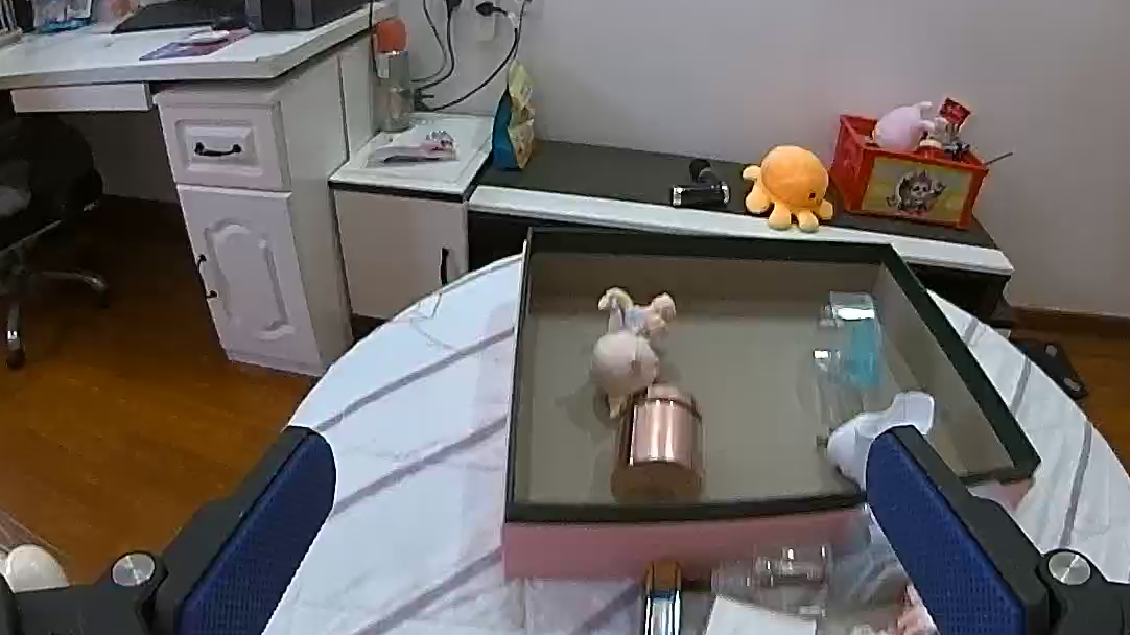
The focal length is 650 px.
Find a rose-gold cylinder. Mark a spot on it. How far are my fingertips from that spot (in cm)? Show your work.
Where the fingertips would meet: at (593, 413), depth ≈ 13.1 cm
Rose-gold cylinder: at (659, 465), depth ≈ 28.9 cm
Forward = object depth - fingertip depth = 28.9 - 13.1 = 15.8 cm
Right of the fingertips ≈ 3.1 cm
Down from the fingertips ≈ 6.8 cm
Straight-line distance = sqrt(forward^2 + right^2 + down^2) = sqrt(15.8^2 + 3.1^2 + 6.8^2) = 17.5 cm
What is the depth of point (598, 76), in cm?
147.8
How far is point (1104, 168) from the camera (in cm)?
141.2
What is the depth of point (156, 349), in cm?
133.0
